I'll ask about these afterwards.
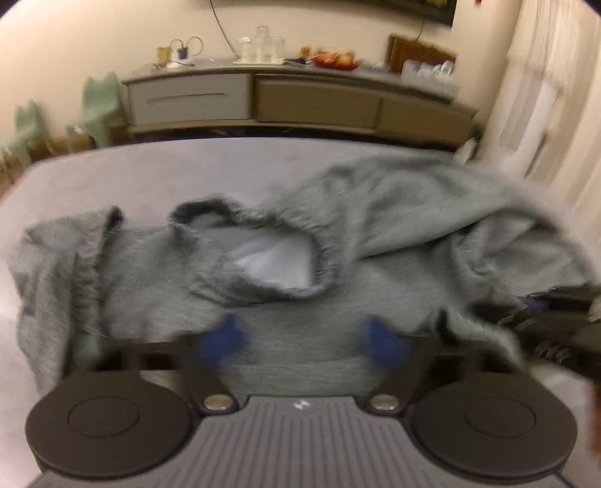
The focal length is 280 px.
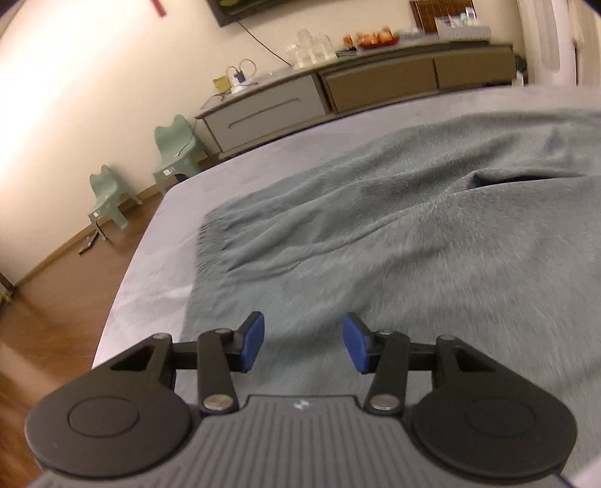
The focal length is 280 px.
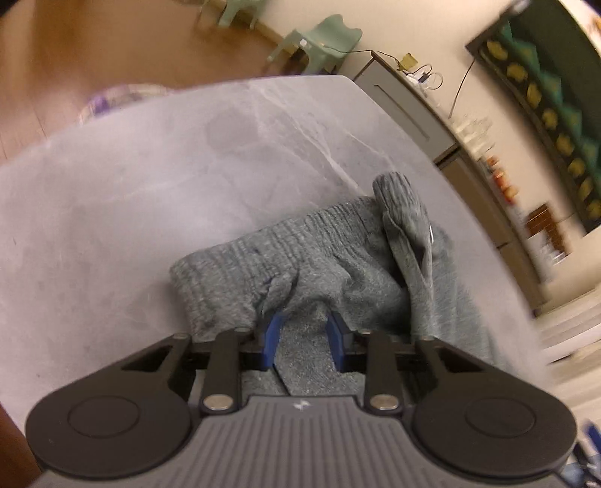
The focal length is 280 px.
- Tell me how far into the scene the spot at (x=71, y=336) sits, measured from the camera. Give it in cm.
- 10.0 cm
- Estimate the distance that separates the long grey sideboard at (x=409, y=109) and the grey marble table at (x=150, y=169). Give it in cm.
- 144.3 cm
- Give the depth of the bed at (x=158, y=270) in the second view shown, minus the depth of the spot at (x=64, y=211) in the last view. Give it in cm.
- 27.3 cm
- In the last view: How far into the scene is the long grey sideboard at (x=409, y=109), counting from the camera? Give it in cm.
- 125.2 cm
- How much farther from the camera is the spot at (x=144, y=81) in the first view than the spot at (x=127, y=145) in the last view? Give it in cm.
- 84.8 cm
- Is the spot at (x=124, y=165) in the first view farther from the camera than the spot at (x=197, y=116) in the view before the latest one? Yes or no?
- no
